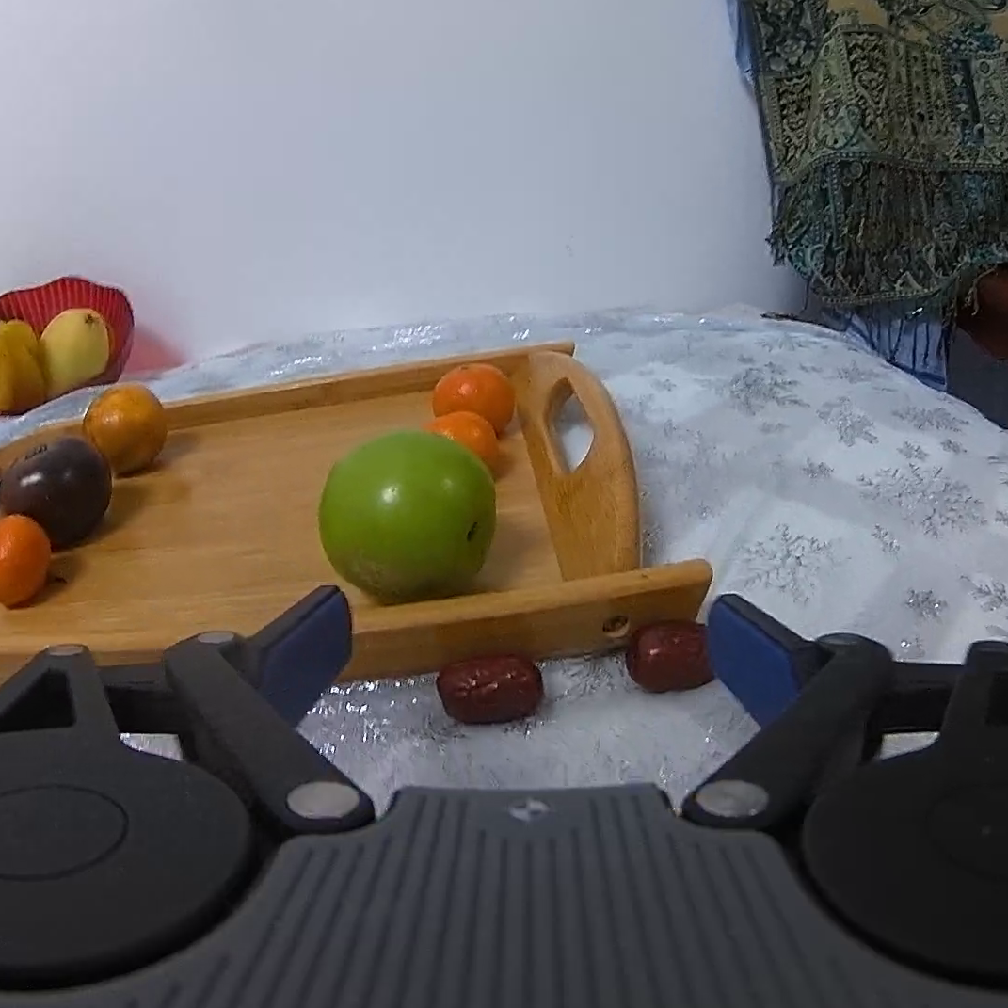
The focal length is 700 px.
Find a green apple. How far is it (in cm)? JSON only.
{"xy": [408, 515], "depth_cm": 21.3}
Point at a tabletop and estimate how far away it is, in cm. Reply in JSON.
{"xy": [869, 488], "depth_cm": 30.2}
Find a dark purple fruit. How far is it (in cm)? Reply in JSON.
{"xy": [56, 488], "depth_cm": 28.0}
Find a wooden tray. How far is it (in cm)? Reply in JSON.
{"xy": [229, 568], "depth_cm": 27.1}
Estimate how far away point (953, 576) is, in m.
0.24
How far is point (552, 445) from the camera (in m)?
0.33
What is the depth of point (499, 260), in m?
0.75
